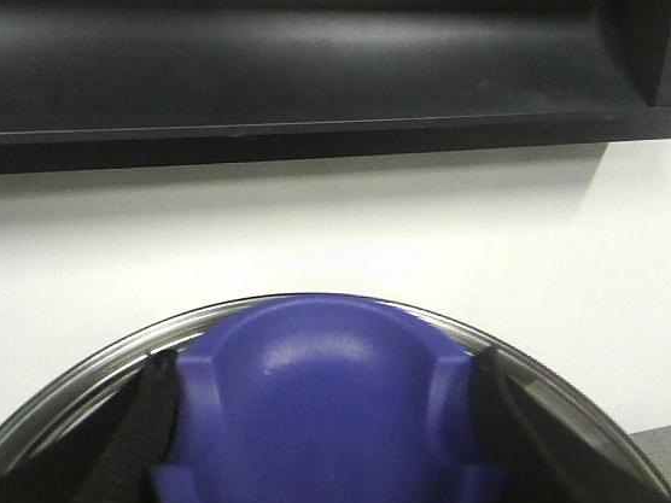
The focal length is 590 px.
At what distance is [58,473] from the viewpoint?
2.81 inches

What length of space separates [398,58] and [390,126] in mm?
53

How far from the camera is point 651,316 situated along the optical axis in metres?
0.554

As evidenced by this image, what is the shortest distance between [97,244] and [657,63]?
1.310 ft

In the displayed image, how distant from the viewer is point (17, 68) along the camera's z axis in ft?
1.045

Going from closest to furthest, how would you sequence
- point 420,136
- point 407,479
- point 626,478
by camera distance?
1. point 626,478
2. point 407,479
3. point 420,136

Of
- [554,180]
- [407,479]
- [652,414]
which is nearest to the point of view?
[407,479]

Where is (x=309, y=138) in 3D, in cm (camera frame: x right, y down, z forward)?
(-1.5, -6.7, 34.9)

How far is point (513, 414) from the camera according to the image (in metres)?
0.092

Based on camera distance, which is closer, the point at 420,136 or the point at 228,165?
the point at 420,136

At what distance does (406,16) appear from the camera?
0.389m

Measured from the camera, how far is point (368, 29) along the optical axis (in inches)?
14.94

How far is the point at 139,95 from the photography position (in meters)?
0.332

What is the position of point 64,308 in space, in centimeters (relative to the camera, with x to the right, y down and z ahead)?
(-18.4, 3.8, 40.5)

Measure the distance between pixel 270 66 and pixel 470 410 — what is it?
290 millimetres

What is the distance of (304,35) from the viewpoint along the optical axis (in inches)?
14.41

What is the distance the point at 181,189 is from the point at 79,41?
0.114 meters

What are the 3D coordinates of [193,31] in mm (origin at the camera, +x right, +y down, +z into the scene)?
(-84, -130, 347)

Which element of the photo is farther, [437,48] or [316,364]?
[437,48]

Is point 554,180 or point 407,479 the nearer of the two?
point 407,479

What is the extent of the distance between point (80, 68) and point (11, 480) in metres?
0.306

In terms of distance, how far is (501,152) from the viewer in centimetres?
46.9

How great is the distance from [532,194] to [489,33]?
0.142 m
